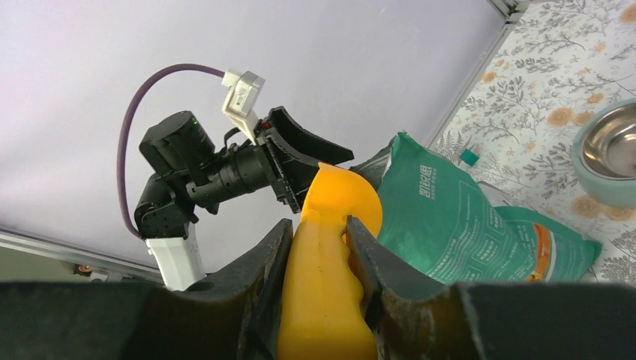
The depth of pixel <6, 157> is 64.5cm.
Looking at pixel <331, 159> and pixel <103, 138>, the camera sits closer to pixel <331, 159>.
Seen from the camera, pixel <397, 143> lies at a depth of 33.4cm.
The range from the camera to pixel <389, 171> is 32.4cm.
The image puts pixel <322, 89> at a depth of 78.4cm.
